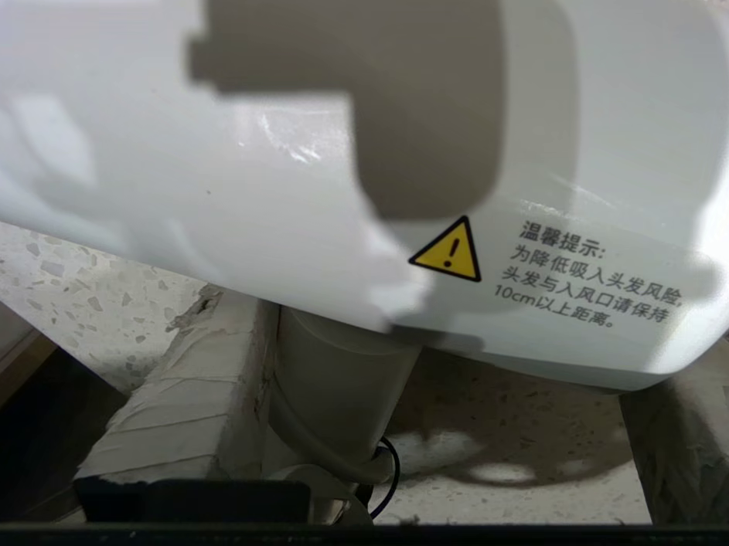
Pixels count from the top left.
The spot at pixel (31,373): how much farther than the spot at pixel (340,139)?
about 98.6 centimeters

Quick check: how far is the spot at pixel (464,454) from the spot at pixel (573,429)?
about 4.3 centimeters

Tell me if the spot at pixel (573,429) is beyond 8.9 centimeters from the camera. Answer yes or no.
yes

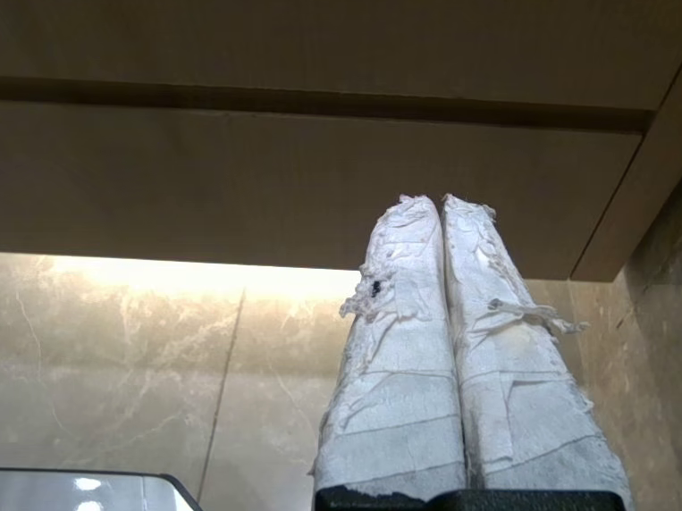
Quick check: how far is the drawer at (216,179) from the spot at pixel (231,435)?
about 41.6 centimeters

Tell me if the drawer at (216,179) is beyond 30 centimeters from the camera. Answer yes or no.
yes

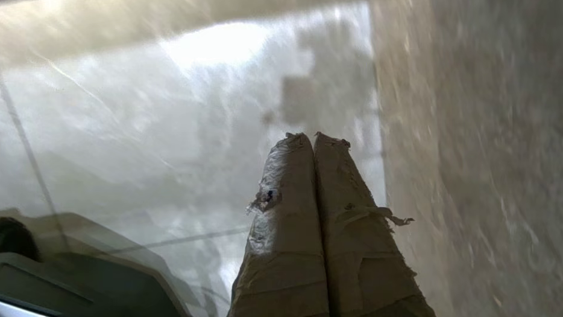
Quick check: how far is the marble floor at (132,132) from the spot at pixel (179,268)?
about 26.9 centimeters

Tell me if the spot at pixel (182,154) is beyond 100 centimeters from the camera. Answer yes or no.
no

